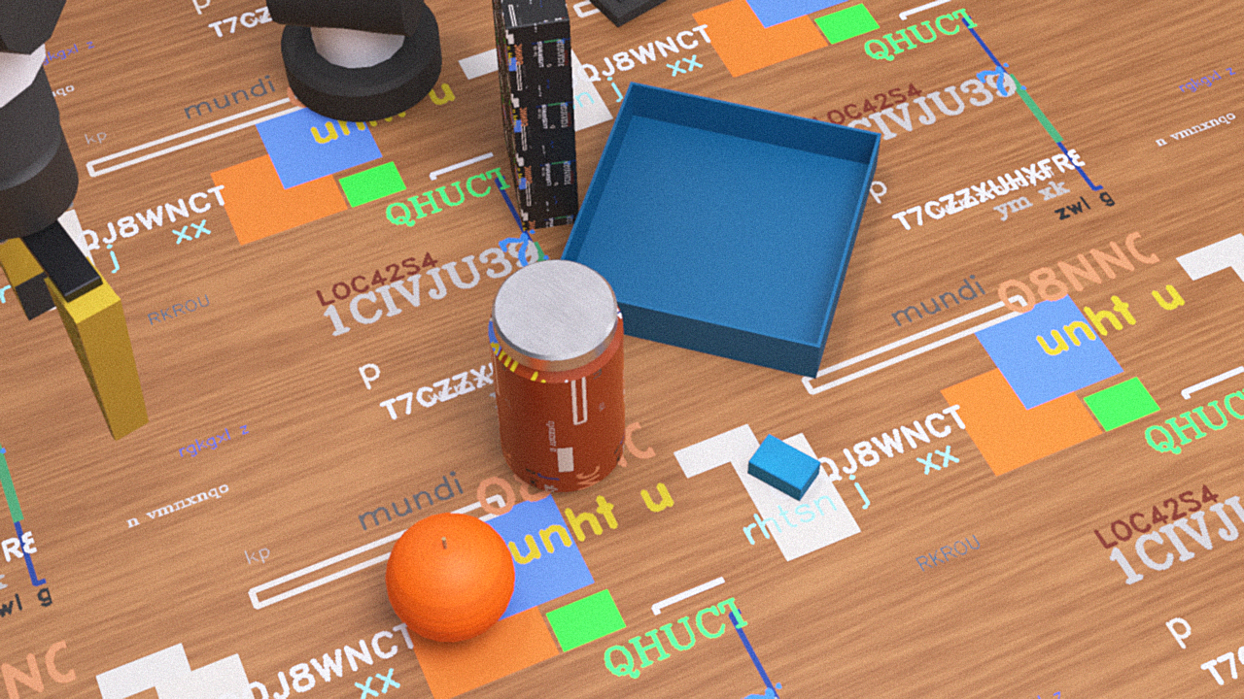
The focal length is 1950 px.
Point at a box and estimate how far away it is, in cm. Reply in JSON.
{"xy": [538, 108], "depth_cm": 124.6}
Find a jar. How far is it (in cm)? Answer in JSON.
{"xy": [558, 375], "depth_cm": 111.6}
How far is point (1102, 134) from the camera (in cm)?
139.0
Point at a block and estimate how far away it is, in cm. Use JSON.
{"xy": [783, 467], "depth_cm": 121.2}
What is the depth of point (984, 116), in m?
1.401
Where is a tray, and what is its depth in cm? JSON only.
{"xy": [725, 225], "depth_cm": 134.2}
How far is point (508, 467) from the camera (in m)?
1.233
